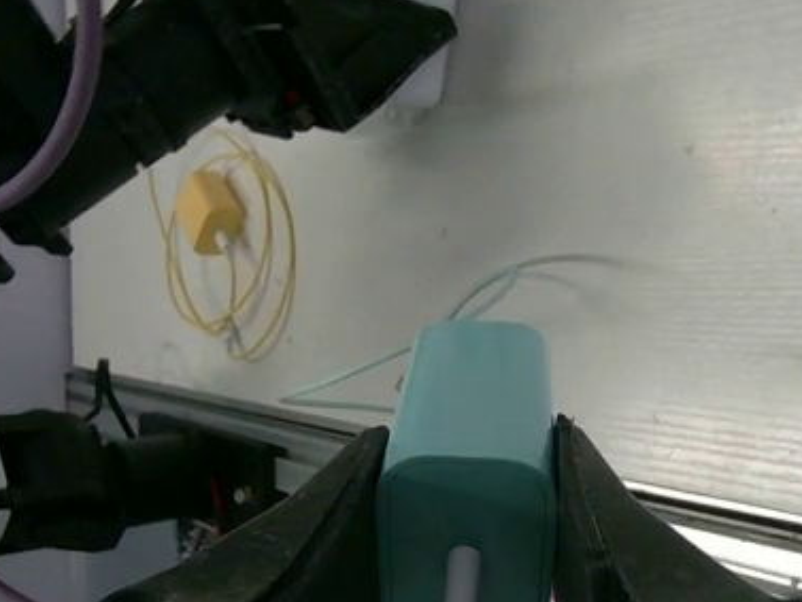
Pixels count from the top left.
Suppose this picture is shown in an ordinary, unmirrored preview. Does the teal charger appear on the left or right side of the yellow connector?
Right

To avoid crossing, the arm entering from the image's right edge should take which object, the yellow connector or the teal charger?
The teal charger

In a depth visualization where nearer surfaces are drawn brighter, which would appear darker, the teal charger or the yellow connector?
The yellow connector

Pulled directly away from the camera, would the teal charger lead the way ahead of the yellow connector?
No

